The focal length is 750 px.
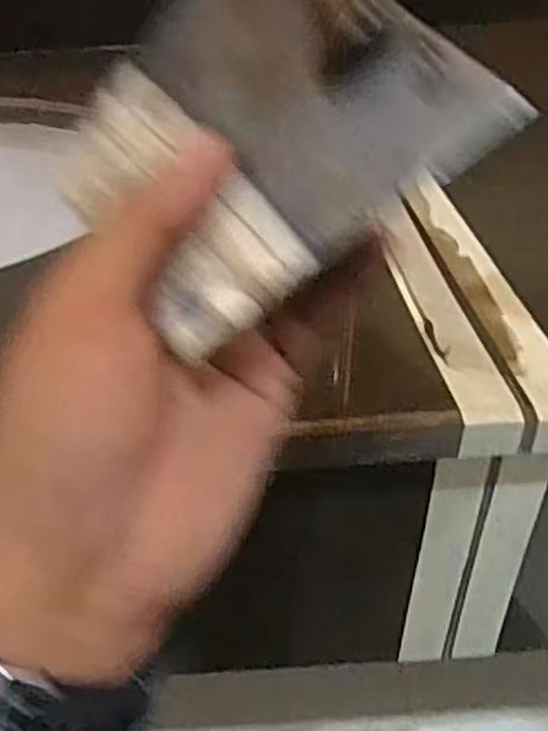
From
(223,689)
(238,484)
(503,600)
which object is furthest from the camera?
(223,689)

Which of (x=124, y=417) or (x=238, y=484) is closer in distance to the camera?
(x=124, y=417)

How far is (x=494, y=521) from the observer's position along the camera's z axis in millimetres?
377

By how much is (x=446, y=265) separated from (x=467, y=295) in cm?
3.0

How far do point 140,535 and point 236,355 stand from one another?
59 millimetres

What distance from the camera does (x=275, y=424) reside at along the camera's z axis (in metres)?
0.225

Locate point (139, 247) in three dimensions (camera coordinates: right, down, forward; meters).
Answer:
(-0.034, -0.030, 0.184)

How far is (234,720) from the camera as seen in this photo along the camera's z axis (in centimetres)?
99.9

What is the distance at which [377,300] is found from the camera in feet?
1.233

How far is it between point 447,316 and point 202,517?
200mm

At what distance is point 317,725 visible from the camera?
3.384 feet

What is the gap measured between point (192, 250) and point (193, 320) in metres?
0.019

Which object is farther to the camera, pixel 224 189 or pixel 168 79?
pixel 168 79

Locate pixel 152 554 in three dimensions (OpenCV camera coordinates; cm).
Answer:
(-3.2, 5.0, 19.6)

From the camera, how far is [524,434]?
0.314m

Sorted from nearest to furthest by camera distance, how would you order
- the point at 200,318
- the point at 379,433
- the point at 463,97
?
the point at 463,97 < the point at 200,318 < the point at 379,433

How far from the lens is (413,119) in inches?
7.05

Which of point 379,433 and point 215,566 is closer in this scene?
point 215,566

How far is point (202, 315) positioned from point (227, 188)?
0.034m

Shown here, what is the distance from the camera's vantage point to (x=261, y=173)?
194mm

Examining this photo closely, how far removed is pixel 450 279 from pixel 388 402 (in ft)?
0.357

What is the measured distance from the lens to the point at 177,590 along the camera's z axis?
0.667 ft

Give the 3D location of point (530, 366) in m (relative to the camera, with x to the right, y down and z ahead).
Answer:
(0.110, 0.000, 0.335)
